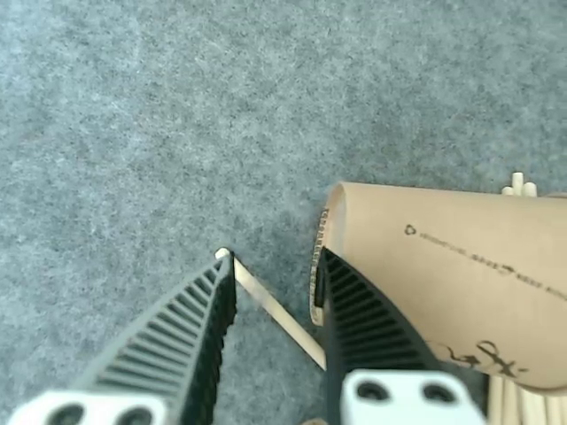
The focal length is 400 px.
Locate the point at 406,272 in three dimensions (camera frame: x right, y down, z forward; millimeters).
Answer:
(37, 18, 122)

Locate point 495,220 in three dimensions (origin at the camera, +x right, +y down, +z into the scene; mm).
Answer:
(64, 2, 121)

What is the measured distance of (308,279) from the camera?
0.166 metres

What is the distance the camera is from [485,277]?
115 mm

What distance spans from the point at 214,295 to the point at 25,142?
10.2 centimetres

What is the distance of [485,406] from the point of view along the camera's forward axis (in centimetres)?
17.5

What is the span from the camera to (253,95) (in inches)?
6.64

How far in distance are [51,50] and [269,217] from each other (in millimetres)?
106

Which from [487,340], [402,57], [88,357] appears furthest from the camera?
[402,57]

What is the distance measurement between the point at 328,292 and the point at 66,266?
0.333 ft

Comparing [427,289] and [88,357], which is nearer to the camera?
[427,289]

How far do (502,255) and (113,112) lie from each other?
0.145 meters

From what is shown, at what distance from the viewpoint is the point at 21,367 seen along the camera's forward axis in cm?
14.3

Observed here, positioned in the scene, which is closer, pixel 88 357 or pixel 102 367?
pixel 102 367

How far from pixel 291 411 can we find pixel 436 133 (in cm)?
13.5

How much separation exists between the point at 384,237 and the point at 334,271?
2.1 centimetres

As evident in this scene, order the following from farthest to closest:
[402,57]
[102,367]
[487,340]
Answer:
[402,57] → [487,340] → [102,367]

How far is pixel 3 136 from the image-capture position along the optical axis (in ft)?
0.488

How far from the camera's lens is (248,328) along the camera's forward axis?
15.9cm

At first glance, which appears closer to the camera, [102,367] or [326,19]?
[102,367]

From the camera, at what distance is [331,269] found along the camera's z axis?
11.8 cm

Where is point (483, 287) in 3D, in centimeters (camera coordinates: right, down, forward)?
(5.7, 2.1, 11.5)

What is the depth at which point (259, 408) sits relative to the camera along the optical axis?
0.157m
